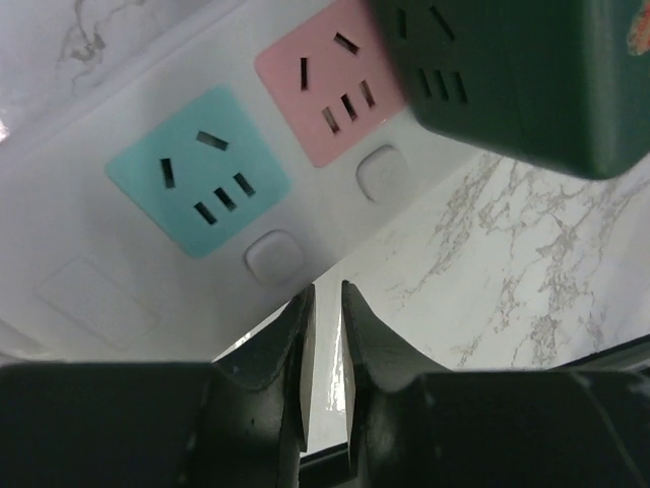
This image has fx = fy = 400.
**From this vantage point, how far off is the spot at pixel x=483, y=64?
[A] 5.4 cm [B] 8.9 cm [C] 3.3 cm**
[B] 8.9 cm

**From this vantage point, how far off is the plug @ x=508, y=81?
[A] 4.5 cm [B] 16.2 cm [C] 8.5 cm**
[C] 8.5 cm

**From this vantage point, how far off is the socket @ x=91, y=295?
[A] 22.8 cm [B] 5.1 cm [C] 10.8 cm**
[C] 10.8 cm

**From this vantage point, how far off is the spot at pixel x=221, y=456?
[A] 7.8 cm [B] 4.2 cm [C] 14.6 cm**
[B] 4.2 cm

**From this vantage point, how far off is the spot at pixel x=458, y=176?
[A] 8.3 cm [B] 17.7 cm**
[B] 17.7 cm

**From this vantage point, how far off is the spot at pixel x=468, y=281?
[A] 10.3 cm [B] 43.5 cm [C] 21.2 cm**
[C] 21.2 cm

